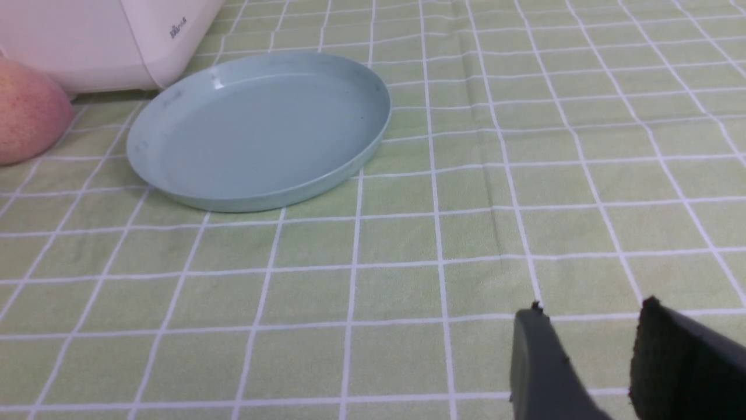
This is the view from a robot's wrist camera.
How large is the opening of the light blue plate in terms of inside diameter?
17.8 cm
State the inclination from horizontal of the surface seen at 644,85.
0 degrees
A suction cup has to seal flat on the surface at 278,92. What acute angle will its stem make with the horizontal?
89 degrees
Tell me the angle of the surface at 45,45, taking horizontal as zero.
86 degrees
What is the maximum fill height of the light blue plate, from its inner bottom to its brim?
1.6 cm
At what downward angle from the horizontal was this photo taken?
42 degrees
